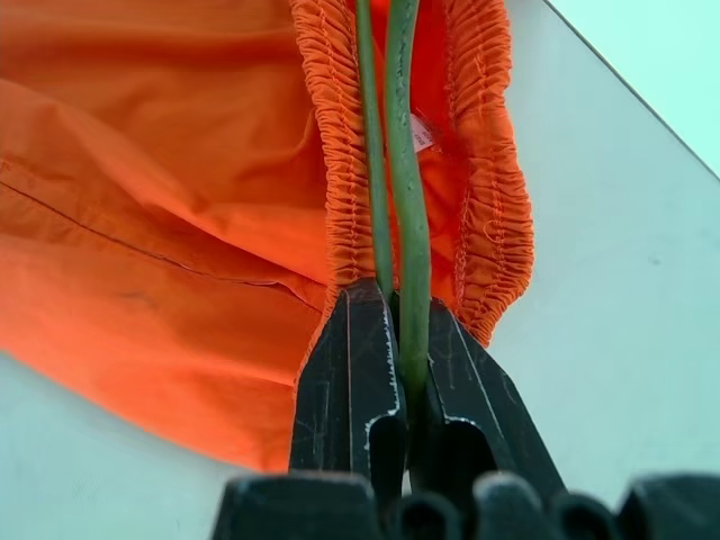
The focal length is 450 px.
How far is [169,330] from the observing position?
0.429 ft

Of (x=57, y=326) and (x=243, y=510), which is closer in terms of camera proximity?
(x=243, y=510)

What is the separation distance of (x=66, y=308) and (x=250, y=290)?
6.0 centimetres

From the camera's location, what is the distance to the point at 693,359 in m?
0.210

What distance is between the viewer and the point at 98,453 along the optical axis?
5.66 inches

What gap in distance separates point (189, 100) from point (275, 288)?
97 millimetres

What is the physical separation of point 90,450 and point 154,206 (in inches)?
3.26

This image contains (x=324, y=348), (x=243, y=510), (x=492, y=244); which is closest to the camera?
(x=243, y=510)

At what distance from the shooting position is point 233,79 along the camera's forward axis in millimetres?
186

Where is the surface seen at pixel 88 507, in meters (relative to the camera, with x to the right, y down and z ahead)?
(-0.084, 0.075, 0.137)

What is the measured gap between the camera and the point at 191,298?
134 mm

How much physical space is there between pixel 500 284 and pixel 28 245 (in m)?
0.149

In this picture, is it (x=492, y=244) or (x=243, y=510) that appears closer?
(x=243, y=510)

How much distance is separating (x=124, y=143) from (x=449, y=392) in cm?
13.7

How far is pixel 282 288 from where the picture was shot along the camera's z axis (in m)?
0.138

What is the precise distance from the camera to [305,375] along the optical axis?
0.219 feet

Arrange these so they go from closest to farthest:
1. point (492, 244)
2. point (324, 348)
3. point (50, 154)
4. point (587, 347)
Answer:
point (324, 348) → point (492, 244) → point (50, 154) → point (587, 347)

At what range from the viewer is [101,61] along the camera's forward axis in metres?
0.179

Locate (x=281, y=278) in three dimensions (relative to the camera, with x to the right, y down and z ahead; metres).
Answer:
(-0.022, 0.003, 0.137)

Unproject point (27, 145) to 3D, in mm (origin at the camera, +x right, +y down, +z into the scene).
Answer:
(-115, -43, 154)

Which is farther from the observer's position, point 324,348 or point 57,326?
point 57,326

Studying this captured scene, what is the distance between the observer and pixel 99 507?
138mm

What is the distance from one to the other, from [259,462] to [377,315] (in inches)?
3.28
